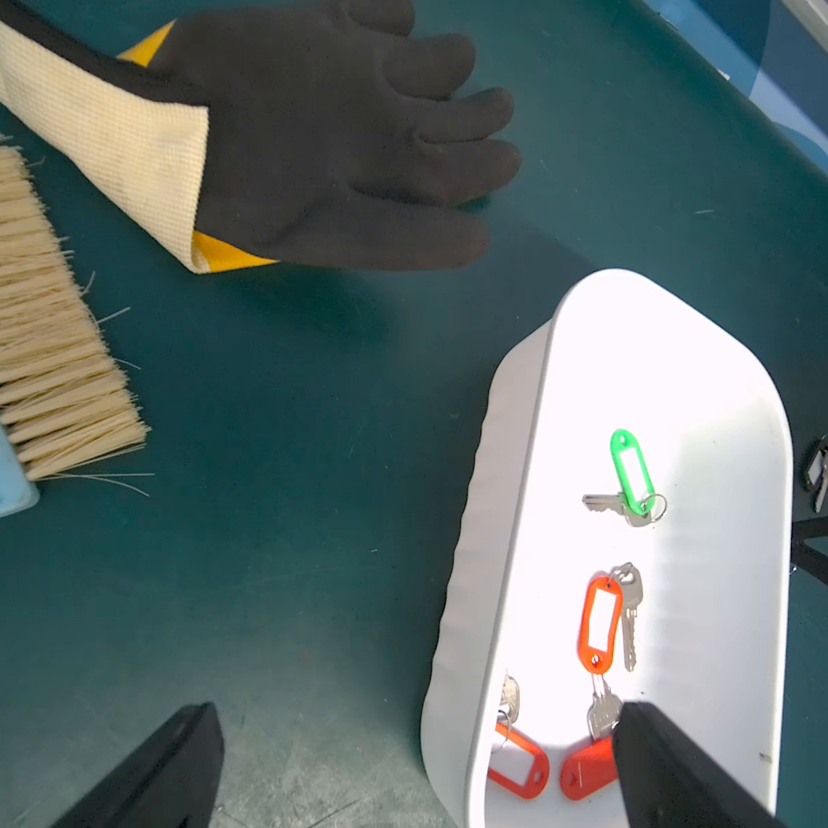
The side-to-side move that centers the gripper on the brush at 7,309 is 13.8 cm left.
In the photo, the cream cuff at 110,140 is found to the left of the gripper.
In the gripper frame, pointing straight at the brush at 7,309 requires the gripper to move up.
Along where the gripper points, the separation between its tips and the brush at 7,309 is 9.5 cm.
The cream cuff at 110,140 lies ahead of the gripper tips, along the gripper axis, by 12.2 cm.
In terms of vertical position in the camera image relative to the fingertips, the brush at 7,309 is further up.
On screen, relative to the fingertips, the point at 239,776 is lower.
